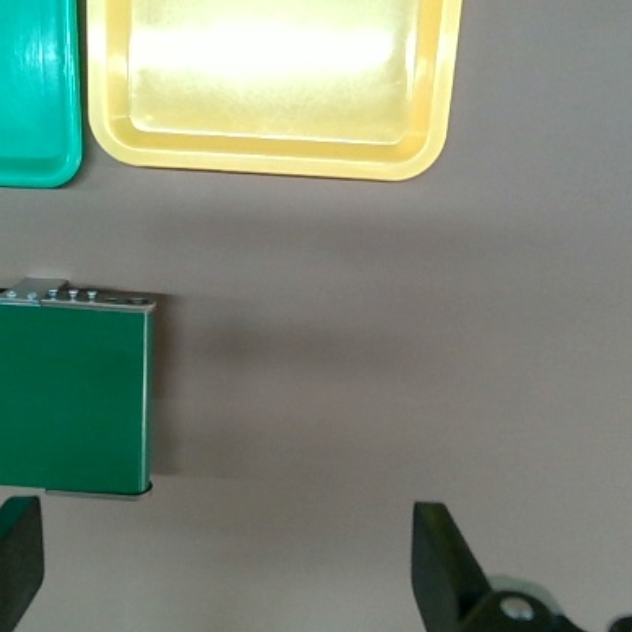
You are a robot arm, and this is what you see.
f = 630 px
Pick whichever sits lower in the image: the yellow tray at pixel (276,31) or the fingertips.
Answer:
the fingertips
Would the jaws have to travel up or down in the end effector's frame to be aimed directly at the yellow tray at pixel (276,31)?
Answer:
up
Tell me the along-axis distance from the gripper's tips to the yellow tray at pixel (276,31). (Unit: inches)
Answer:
13.3 in
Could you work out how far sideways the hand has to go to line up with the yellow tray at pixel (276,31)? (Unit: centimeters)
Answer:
right by 1.5 cm
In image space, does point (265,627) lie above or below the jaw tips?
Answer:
below
